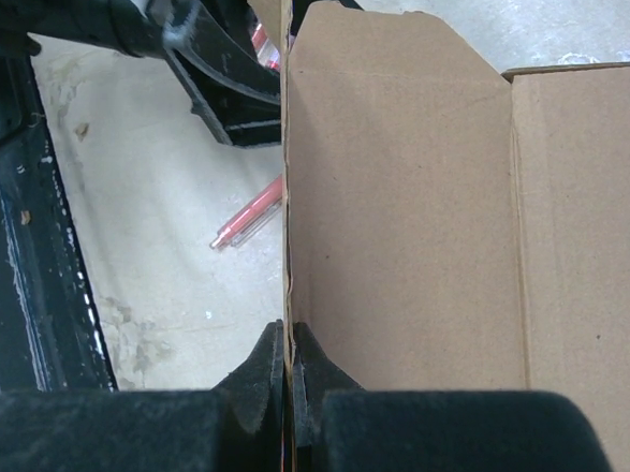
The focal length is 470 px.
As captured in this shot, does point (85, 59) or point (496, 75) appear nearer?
point (496, 75)

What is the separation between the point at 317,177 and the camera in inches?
6.44

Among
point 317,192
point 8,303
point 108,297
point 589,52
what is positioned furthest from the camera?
point 8,303

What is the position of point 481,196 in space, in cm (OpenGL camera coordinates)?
(6.2, 1.5, -17.7)

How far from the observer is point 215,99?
236 mm

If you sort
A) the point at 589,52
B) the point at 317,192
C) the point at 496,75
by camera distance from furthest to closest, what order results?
the point at 589,52
the point at 496,75
the point at 317,192

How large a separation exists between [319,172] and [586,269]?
0.104 meters

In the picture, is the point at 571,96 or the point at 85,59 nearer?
the point at 571,96

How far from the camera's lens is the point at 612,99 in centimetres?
17.9

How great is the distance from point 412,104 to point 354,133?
26 millimetres

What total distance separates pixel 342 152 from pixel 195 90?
0.093m

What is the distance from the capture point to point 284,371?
10.2 centimetres

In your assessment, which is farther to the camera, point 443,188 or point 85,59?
point 85,59

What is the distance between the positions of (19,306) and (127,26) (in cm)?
27.6

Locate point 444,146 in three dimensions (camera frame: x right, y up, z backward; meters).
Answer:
(0.048, 0.034, -0.177)

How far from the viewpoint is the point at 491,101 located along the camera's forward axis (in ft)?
0.595

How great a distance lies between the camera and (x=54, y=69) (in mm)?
409

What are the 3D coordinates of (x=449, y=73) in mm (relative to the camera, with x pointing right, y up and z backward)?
(52, 63, -182)

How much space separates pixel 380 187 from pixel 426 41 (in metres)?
0.064

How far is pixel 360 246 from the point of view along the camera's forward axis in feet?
0.539

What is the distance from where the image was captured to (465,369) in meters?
0.168

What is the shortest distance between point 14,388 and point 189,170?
0.239 metres

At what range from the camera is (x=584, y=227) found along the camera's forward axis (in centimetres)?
17.6
